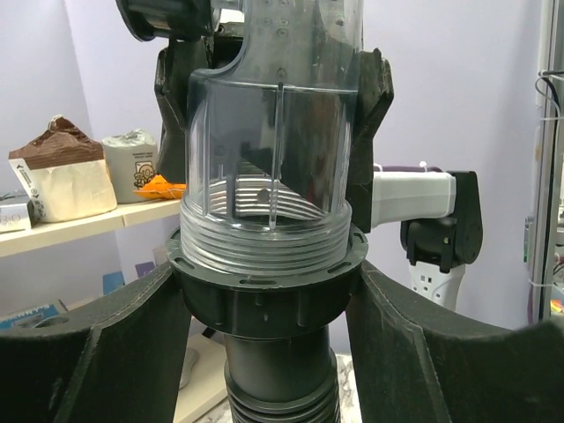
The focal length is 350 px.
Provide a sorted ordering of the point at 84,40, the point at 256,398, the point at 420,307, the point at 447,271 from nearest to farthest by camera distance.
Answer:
the point at 420,307 → the point at 256,398 → the point at 447,271 → the point at 84,40

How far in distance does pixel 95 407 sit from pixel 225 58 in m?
0.09

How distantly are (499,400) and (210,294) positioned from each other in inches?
2.79

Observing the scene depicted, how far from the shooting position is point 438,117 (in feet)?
2.31

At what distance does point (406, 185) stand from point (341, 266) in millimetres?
291

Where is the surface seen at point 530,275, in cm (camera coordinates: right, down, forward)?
(51.1, 12.4, 70.8)

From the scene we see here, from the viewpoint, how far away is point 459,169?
72.0cm

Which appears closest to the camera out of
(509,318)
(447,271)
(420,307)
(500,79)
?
(420,307)

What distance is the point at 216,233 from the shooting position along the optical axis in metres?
0.10

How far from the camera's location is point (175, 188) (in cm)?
61.8

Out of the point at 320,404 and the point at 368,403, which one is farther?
the point at 320,404

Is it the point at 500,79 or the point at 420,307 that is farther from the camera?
the point at 500,79

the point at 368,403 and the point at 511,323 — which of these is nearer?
the point at 368,403

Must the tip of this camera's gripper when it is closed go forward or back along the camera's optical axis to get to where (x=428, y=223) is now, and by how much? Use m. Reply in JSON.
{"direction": "forward", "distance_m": 0.308}

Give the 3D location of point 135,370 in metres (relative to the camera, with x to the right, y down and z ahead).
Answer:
(-0.037, 0.039, 0.086)

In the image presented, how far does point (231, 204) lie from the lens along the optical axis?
9.6cm

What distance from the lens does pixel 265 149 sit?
0.09 meters

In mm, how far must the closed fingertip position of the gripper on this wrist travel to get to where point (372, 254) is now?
710

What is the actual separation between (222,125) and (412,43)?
0.73m

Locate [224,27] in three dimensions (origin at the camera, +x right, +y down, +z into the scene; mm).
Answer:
(-17, -53, 97)

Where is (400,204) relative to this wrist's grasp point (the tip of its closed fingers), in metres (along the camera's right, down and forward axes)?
(0.130, -0.030, 0.218)

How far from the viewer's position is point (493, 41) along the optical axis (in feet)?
2.10

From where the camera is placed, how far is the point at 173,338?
11.4 cm

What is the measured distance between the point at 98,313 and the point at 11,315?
0.72 meters

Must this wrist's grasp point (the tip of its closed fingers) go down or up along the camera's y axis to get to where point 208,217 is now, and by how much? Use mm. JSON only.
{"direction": "up", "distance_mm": 18}

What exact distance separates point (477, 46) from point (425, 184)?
438 millimetres

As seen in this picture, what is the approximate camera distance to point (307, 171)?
0.10m
